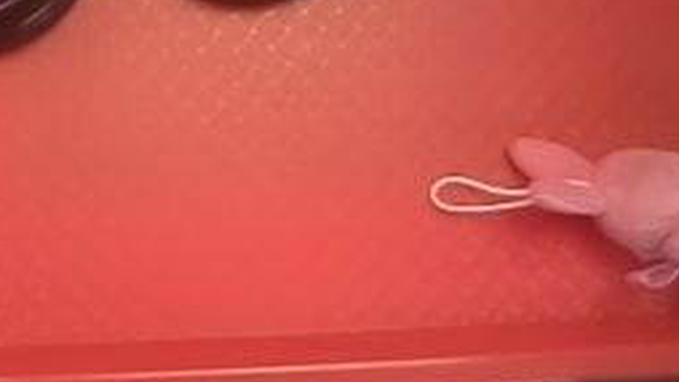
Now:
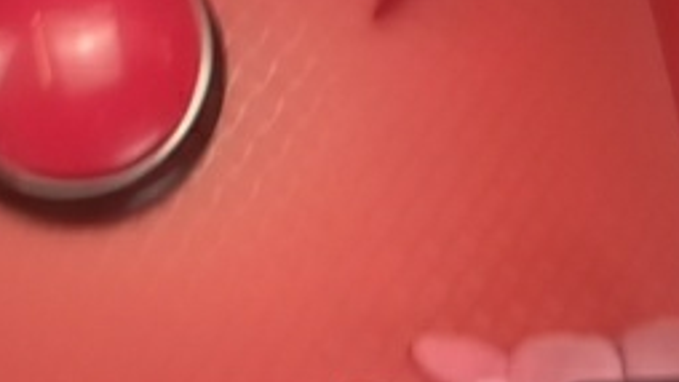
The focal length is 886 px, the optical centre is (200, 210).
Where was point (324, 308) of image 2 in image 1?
[436, 104]
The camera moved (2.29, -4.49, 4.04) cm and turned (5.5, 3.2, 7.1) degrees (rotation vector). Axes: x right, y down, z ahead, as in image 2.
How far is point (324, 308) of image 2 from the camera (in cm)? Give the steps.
Same point in image 1: (436, 104)
Lens distortion: small
Corrected for the turn = (436, 104) rotated by (-5.5, -3.2, -7.1) degrees = (373, 165)
Shift in y = 165 - 308 = -143 px
Pixels from centre = 165 - 210 = -45 px
Depth = (focal length * move down - pixels from centre * move ahead) / shift = (886 * (-4.49) - (-45) * 4.04) / (-143) = (-3978.14 - (-181.8)) / (-143) = -3796.34 / (-143) = 26.5 cm
